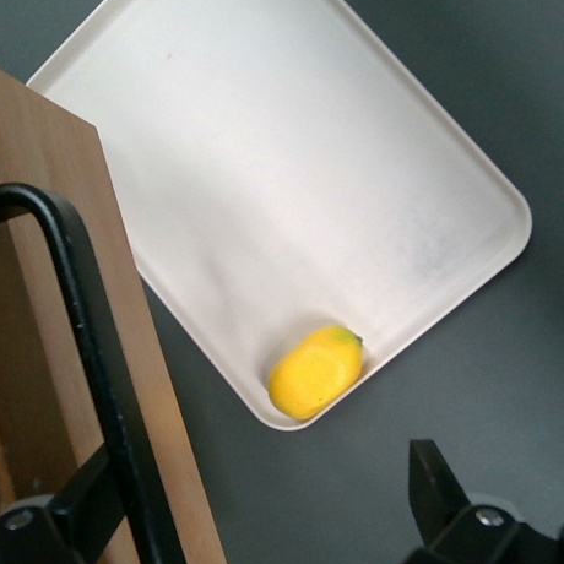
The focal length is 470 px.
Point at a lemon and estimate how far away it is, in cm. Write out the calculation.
Location: (323, 365)
Opposite edges: (276, 406), (358, 336)
Apparent span = √((358 − 276)² + (406 − 336)²) = 108 px
Physical span ≈ 8.2 cm
Depth = focal length × physical span / apparent span = 470 × 8.2 / 108 = 35.7 cm
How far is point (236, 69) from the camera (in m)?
0.389
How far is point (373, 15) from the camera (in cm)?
36.9
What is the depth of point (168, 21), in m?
0.397
